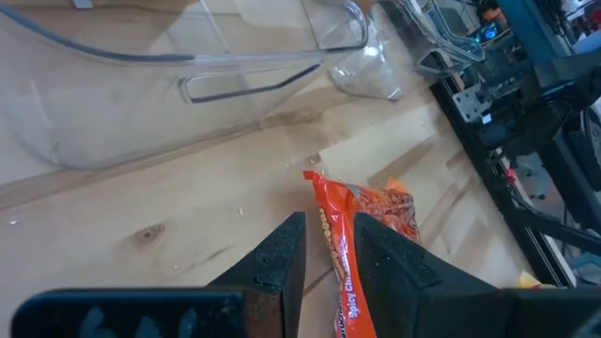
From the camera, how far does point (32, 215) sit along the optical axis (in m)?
0.137

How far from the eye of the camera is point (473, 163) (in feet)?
1.616

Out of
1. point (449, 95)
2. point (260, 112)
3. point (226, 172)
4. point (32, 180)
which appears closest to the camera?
point (32, 180)

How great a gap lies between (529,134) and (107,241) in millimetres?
526

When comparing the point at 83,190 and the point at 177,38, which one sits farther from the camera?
the point at 177,38

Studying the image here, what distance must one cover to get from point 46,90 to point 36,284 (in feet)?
0.323

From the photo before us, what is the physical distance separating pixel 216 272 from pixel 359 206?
0.107m

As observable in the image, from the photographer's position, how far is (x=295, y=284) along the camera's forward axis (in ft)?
0.246

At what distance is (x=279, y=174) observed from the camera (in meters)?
0.235

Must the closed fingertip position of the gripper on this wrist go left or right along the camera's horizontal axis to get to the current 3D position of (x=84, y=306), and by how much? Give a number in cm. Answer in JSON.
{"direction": "left", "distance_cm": 3.6}

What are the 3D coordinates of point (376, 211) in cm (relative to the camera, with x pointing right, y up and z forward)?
(5.6, -3.0, 23.2)

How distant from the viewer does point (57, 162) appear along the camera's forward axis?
0.492 ft

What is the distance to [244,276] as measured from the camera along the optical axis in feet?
0.206

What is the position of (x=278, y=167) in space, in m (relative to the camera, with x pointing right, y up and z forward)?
(-0.019, 0.003, 0.237)

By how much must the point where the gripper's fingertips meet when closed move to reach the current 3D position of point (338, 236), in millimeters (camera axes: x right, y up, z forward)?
(13, -23, 91)

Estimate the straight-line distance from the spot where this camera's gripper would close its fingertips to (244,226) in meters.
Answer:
0.104

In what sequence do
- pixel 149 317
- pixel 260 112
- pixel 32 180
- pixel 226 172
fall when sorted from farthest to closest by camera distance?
pixel 260 112 → pixel 226 172 → pixel 32 180 → pixel 149 317

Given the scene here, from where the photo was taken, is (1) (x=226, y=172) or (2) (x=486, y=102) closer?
(1) (x=226, y=172)

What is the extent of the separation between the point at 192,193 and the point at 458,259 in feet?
1.031

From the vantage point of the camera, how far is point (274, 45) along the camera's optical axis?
11.42 inches

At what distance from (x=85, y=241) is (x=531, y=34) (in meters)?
0.971

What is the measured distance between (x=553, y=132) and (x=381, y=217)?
14.33 inches

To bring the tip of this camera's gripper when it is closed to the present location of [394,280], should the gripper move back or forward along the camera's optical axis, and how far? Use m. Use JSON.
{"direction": "back", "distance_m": 0.040}

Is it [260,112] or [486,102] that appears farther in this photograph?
[486,102]

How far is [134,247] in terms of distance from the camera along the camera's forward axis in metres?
0.157

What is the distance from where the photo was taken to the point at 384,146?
1.129ft

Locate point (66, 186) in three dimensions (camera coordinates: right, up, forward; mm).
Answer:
(-117, -7, 149)
